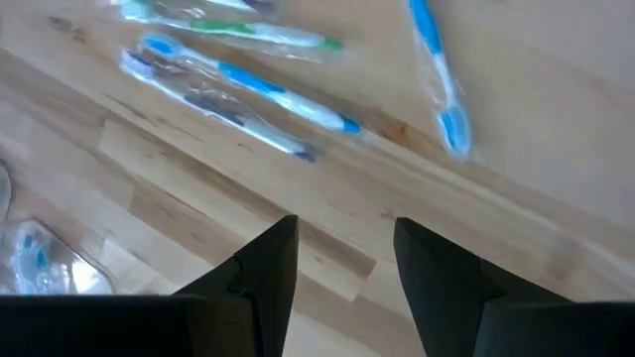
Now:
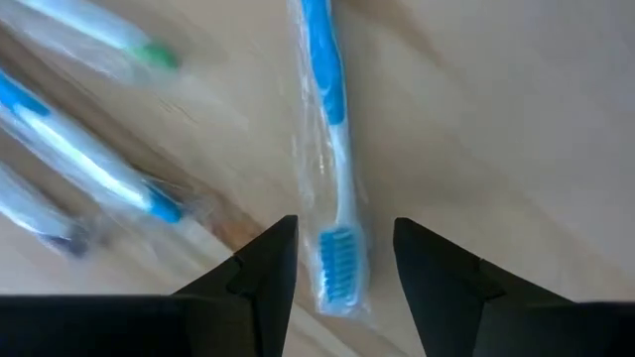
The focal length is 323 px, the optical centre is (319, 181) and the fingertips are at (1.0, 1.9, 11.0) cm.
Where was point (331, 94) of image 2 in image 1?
[431, 38]
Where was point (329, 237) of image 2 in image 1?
[446, 114]
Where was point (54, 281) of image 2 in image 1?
[302, 179]
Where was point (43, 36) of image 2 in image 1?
[269, 51]
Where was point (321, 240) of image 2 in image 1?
[442, 115]
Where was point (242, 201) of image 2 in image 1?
[390, 112]
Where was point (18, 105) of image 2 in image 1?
[268, 90]
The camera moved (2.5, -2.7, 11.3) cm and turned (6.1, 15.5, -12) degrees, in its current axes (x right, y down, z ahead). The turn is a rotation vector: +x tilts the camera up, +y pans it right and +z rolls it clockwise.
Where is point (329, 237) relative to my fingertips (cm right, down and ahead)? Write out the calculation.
Same point in image 1: (446, 114)
Lens distortion: small
With the camera's turn undone = (446, 114) rotated by (-6.1, -15.5, 12) degrees = (359, 169)
Parallax in y = 169 − 237 = -68 px
Pixels from centre = 169 − 181 = -12 px
Depth = (focal length × move down − pixels from centre × move ahead) ÷ parallax = (323 × (-2.7) − (-12) × 11.3) ÷ (-68) = (-872.1 − (-135.6)) ÷ (-68) = -736.5 ÷ (-68) = 10.8 cm
Right of the camera = (x − centre x) × depth ÷ focal length = (329 − 319) × 10.8 ÷ 323 = 0.3 cm
Down from the camera = (y − centre y) × depth ÷ focal length = (237 − 181) × 10.8 ÷ 323 = 1.9 cm
Offset = (right, down, depth) − fingertips = (0.3, 1.9, 10.8) − (1.0, 1.9, 11.0) = (-0.7, 0.0, -0.2) cm
Between the fingers? yes
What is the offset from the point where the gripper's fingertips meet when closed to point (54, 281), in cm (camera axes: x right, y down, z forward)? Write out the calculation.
Same point in image 1: (302, 179)
Lens distortion: small
With the camera's turn undone = (302, 179) rotated by (-6.1, -15.5, 12) degrees = (208, 201)
Parallax in x = 208 − 54 = 154 px
Pixels from centre = 208 − 319 = -111 px
Depth = (focal length × move right − pixels from centre × move ahead) ÷ parallax = (323 × 2.5 − (-111) × 11.3) ÷ 154 = (807.5 − (-1254.3)) ÷ 154 = 2061.8 ÷ 154 = 13.4 cm
Right of the camera ≈ -11.2 cm
Down from the camera ≈ 4.2 cm
Offset = (right, down, depth) − fingertips = (-11.2, 4.2, 13.4) − (1.0, 1.9, 11.0) = (-12.2, 2.3, 2.4) cm
Between the fingers? no
